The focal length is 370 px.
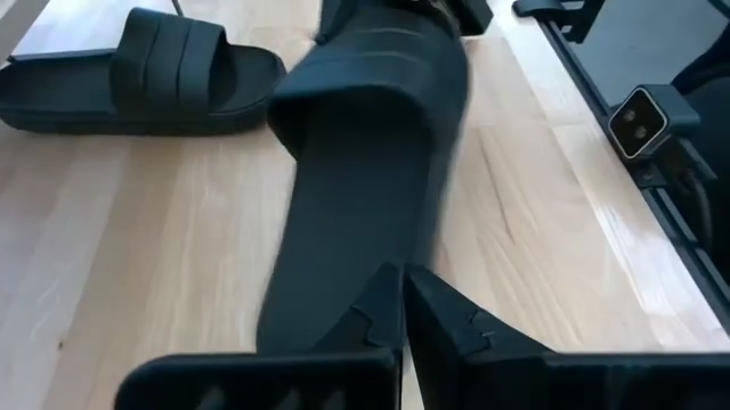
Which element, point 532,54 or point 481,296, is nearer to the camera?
point 481,296

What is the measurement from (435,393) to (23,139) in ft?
1.431

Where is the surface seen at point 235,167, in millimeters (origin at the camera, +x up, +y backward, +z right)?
(35, -316, -114)

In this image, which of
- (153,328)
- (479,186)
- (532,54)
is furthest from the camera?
(532,54)

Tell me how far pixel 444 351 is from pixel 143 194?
1.018ft

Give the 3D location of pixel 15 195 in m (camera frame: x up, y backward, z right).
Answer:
(0.011, -0.303, -0.292)

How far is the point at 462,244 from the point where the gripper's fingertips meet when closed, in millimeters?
174

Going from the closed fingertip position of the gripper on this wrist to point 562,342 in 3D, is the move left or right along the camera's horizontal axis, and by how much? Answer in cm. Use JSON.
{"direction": "right", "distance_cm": 11.4}

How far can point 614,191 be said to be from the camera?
29.8 centimetres

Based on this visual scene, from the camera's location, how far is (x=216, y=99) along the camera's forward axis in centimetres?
31.9

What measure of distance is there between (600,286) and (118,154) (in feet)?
1.326

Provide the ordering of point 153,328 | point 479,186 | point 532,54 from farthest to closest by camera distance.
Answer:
point 532,54 > point 479,186 > point 153,328

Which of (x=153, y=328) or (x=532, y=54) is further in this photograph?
(x=532, y=54)

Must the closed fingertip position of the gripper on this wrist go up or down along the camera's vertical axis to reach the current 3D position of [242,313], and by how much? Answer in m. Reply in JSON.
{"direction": "down", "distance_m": 0.051}

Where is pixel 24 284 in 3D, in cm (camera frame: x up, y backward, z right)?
(-5.3, -26.0, -24.4)

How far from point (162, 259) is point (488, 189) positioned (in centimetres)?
25.6

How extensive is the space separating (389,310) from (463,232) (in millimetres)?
217

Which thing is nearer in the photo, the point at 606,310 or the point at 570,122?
the point at 606,310

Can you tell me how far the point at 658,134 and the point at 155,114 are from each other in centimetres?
40.2

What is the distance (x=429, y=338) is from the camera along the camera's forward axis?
0.076 meters

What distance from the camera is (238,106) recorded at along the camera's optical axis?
0.320 m

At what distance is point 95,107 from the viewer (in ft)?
1.053

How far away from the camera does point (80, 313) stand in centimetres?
24.7

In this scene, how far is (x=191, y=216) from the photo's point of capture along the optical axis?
289mm

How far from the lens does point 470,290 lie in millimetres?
254

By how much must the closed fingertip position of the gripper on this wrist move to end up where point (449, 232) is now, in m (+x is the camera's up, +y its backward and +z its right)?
(0.001, -0.169, 0.052)

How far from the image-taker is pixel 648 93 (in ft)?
0.916
